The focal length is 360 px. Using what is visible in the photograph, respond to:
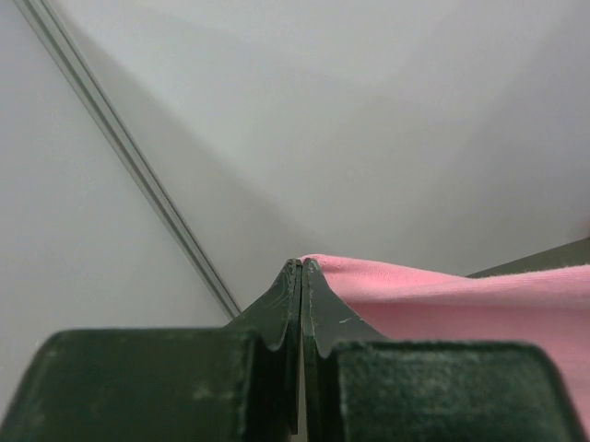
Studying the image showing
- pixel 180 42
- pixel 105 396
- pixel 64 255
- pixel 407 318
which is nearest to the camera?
pixel 105 396

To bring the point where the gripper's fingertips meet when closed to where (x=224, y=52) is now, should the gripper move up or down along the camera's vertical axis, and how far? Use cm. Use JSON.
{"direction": "up", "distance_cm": 30.3}

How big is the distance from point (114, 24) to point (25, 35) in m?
0.124

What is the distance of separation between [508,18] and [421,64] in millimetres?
158

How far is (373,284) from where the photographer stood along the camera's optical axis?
0.524ft

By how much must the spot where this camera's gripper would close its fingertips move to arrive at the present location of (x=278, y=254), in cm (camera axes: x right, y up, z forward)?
(-4.9, -5.7, 68.4)

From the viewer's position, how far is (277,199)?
0.759m

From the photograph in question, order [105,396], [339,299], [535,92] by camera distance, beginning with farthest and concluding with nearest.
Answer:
[535,92]
[339,299]
[105,396]

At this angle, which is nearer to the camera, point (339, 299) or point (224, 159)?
point (339, 299)

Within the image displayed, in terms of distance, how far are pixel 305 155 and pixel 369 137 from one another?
5.06 inches

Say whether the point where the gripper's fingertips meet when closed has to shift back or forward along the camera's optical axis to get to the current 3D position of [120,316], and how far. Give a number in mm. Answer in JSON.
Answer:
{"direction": "forward", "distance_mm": 374}

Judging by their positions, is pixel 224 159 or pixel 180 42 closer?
pixel 180 42

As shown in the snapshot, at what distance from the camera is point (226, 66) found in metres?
0.613

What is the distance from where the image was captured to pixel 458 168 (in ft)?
2.463

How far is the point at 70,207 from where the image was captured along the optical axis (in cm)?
50.1

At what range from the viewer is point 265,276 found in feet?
2.831

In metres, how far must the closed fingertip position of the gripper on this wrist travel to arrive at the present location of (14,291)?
0.390

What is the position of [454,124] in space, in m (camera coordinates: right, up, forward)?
(0.304, 0.190, 0.701)

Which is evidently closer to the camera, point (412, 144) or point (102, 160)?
point (102, 160)

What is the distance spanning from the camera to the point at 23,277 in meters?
0.398

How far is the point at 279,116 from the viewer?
2.185 feet

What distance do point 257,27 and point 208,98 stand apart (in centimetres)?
14.6

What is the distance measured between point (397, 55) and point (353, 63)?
0.079m

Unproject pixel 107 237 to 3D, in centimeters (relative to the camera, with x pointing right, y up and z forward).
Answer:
(-29.8, -2.4, 55.4)

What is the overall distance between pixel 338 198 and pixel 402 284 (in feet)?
2.020

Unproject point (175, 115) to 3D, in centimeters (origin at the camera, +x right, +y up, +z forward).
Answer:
(-22.5, 19.2, 65.0)

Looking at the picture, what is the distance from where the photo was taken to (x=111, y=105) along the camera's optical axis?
2.067ft
